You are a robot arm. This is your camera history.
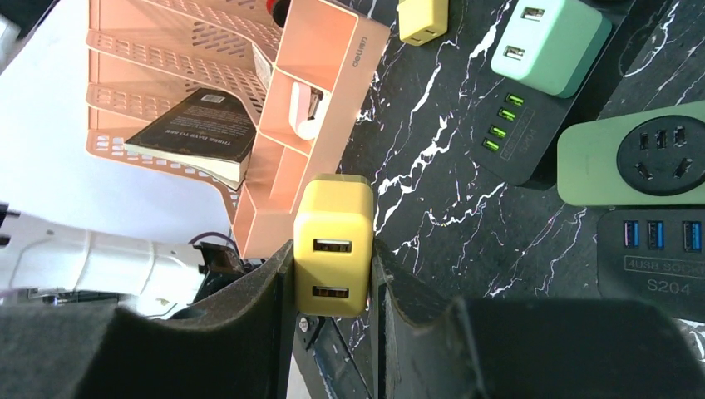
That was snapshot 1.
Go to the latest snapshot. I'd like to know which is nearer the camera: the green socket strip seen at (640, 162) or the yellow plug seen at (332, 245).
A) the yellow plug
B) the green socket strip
A)
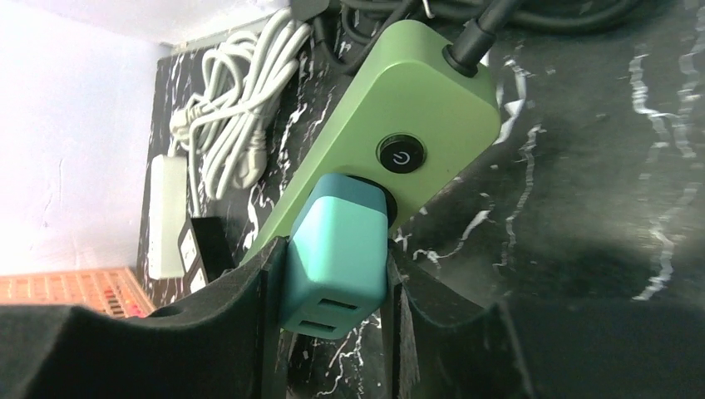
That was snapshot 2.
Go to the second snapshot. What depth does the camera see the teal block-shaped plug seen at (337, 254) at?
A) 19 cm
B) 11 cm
B)
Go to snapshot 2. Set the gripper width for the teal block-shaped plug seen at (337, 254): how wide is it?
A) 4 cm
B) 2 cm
A)
